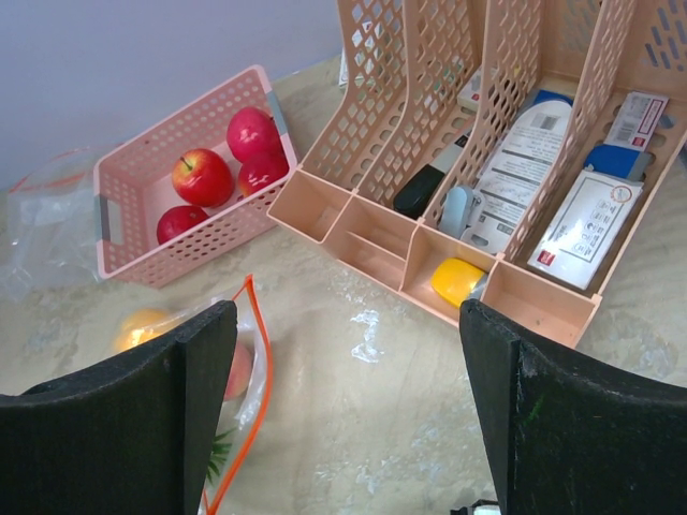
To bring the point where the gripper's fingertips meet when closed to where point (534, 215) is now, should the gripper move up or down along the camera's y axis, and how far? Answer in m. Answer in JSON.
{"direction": "up", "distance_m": 0.061}

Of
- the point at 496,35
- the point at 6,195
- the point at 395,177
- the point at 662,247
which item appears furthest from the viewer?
the point at 6,195

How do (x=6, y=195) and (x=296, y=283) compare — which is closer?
(x=296, y=283)

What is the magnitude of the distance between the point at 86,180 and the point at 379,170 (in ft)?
1.916

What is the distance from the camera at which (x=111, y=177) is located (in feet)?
2.061

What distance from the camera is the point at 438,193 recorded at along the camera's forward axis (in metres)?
0.401

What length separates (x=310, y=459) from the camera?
0.445 m

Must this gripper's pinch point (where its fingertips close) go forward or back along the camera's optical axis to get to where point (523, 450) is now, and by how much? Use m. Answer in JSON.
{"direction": "back", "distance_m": 0.054}

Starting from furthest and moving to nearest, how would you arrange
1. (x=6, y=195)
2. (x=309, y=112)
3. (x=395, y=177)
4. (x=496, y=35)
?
(x=6, y=195), (x=309, y=112), (x=395, y=177), (x=496, y=35)

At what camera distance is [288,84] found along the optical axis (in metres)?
0.657

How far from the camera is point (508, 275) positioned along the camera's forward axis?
37.7cm

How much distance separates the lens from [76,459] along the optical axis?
0.063 m

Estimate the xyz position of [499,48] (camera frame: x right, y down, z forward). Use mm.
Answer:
(131, -188, 366)

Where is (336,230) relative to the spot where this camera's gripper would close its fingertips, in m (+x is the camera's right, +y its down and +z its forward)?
(-0.013, -0.050, 0.285)

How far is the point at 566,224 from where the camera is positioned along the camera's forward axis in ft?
1.302

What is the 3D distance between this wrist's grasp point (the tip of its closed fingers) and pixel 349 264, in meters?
0.337

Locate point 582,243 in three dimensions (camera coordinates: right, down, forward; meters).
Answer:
(0.214, -0.019, 0.386)

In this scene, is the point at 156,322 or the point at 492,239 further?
the point at 156,322

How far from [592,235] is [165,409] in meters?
0.398

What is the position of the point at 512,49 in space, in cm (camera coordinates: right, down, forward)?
(15.1, -19.9, 38.9)

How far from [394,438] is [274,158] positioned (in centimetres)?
35.1

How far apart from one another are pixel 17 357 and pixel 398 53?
0.728m

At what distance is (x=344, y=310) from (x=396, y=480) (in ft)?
0.605

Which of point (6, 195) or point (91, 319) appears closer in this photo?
point (91, 319)

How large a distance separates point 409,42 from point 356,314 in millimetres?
285

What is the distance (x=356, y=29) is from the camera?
449mm

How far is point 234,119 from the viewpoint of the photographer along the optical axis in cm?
55.6
